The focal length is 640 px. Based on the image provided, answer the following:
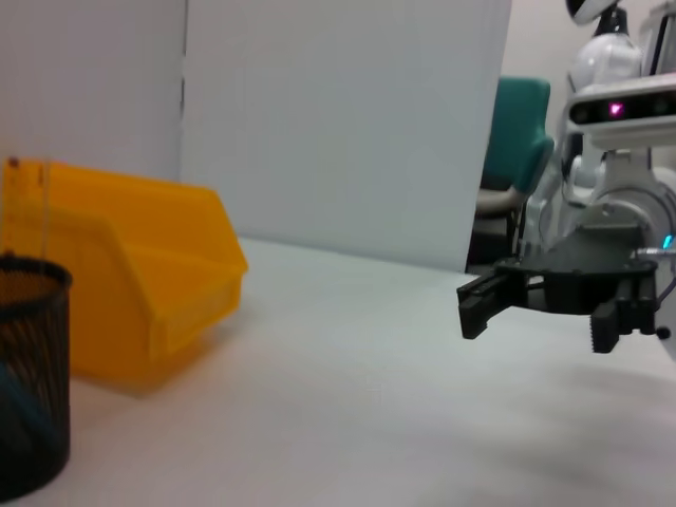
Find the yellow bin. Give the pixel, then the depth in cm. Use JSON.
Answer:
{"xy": [126, 281], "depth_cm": 40.1}

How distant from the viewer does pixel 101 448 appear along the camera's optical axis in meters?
0.362

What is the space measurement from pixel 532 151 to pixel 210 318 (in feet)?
4.095

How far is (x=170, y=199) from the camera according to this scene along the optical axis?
20.49 inches

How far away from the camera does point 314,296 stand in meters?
0.658

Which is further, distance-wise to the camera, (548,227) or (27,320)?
(548,227)

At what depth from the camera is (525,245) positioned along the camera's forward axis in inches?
92.74

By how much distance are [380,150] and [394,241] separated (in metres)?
0.117

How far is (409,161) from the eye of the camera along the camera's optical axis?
0.802 metres

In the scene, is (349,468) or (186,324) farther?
(186,324)

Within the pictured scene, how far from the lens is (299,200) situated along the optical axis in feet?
2.766

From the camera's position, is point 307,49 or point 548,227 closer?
point 307,49

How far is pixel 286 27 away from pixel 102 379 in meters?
0.525

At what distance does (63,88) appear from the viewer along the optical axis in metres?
0.613

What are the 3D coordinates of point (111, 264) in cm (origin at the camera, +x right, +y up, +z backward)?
(-13.6, -0.5, -40.1)

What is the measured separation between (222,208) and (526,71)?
2207mm

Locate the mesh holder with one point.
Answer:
[32, 380]

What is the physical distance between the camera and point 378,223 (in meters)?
0.827

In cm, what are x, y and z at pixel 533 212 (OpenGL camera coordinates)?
(71.3, 15.3, -226.7)
